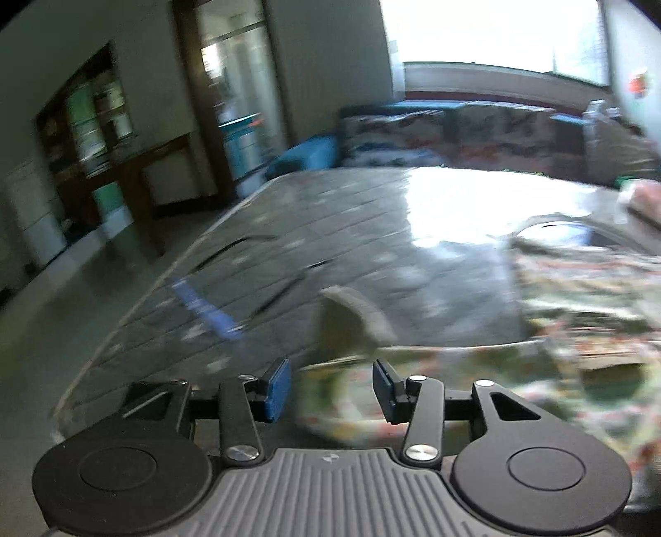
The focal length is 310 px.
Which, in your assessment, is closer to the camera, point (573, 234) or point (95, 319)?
point (573, 234)

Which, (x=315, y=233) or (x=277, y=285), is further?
(x=315, y=233)

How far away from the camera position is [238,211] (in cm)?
54.9

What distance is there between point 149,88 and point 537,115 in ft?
9.932

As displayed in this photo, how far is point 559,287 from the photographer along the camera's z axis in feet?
0.862

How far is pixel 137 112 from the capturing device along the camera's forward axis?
2.093 meters

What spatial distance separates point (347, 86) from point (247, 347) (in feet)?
6.697

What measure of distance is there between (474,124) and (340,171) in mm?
1384

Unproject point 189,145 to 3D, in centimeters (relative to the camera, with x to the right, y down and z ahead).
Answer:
(-123.5, -126.5, 224.1)

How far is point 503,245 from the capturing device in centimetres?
33.9

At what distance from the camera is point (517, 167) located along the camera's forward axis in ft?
4.805

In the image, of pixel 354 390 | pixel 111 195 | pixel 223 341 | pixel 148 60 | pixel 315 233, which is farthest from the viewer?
pixel 111 195

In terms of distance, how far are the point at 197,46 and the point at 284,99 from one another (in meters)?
1.043

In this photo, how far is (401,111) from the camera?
1.656 m

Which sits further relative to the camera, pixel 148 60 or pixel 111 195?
pixel 111 195

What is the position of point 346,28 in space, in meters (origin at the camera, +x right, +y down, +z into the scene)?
(0.088, -1.719, 1.462)

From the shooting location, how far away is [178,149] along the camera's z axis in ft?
7.316

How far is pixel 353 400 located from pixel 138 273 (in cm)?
237.9

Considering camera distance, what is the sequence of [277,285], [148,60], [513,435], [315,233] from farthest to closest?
[148,60] > [315,233] > [277,285] > [513,435]

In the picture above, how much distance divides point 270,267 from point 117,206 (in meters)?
4.400

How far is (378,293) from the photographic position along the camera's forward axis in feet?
0.994

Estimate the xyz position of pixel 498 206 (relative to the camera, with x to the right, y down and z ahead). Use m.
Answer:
(0.263, -0.135, 0.426)

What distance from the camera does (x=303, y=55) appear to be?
5.388 feet
